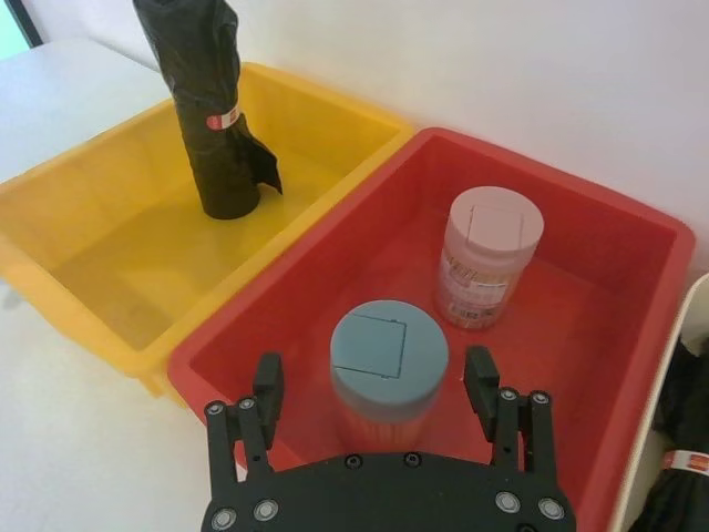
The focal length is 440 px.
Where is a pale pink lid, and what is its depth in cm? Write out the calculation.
Position in the image: (491, 251)
Edges: (449, 213), (538, 240)
Size in pixels = √((538 − 449)² + (240 − 213)²) = 93 px
Actual size ≈ 4.7 cm
Distance from the camera = focal length × actual size ÷ size in pixels = 440 × 4.7 ÷ 93 = 22.2 cm
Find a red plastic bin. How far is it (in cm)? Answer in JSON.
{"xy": [620, 211], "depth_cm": 25.9}
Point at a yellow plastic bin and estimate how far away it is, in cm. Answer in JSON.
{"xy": [67, 188], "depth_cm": 29.6}
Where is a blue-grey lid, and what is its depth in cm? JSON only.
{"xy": [389, 351], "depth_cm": 17.9}
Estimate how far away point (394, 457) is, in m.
0.114
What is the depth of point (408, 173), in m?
0.296
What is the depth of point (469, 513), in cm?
9.7
